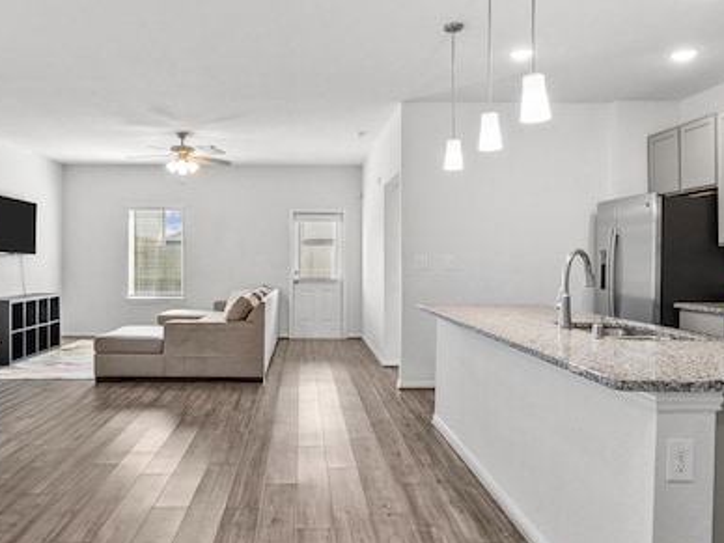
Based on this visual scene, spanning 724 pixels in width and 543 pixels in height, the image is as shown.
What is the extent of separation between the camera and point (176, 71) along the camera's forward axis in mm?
4744

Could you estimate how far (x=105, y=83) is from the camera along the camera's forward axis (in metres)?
5.01

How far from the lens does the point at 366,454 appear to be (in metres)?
3.93

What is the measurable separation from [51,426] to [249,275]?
5.23 meters

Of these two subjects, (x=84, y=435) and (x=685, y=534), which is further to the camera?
(x=84, y=435)

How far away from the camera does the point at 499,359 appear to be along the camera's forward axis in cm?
331

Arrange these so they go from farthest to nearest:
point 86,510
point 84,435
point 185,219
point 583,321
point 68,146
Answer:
1. point 185,219
2. point 68,146
3. point 84,435
4. point 583,321
5. point 86,510

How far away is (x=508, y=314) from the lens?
3821 mm

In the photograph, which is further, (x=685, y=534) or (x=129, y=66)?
(x=129, y=66)

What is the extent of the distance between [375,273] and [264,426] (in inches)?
145

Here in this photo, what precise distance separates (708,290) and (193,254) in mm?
6798

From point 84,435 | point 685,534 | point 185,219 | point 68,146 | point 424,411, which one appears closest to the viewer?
point 685,534

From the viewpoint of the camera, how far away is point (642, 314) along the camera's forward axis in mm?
5025

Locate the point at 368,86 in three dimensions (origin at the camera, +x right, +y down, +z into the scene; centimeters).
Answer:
(4, -157, 531)

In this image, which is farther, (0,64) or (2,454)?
(0,64)

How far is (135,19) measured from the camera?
3.67 metres

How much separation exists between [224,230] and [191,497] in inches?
261

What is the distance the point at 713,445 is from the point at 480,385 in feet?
5.78

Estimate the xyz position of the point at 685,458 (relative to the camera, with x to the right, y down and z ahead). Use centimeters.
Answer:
(90, 53, 186)

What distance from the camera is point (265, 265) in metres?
9.47

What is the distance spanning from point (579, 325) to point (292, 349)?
5470mm

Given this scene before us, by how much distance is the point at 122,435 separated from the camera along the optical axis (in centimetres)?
416

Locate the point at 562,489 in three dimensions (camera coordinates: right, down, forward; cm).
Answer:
(76, 84, 251)
